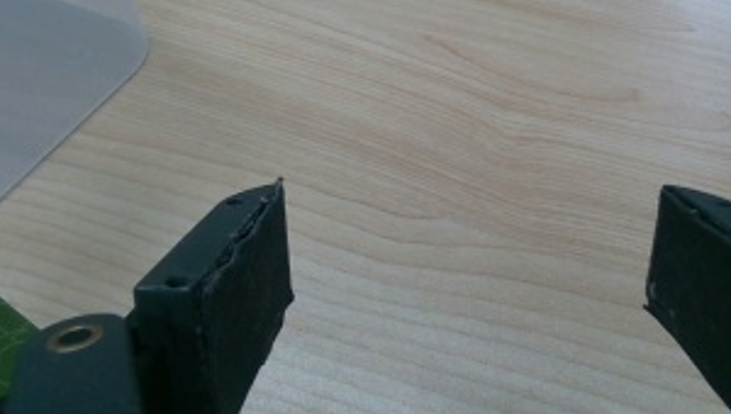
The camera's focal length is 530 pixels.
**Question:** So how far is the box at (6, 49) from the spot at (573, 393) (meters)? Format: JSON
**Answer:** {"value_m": 0.26}

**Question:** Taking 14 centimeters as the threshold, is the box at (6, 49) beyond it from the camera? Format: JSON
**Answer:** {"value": true}

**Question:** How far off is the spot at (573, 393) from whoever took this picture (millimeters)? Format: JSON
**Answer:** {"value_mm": 148}

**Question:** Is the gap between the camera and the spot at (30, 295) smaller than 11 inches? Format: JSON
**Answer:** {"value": true}

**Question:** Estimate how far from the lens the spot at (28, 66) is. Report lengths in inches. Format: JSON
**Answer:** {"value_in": 9}

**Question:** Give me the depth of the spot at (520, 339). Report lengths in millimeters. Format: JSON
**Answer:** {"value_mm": 157}

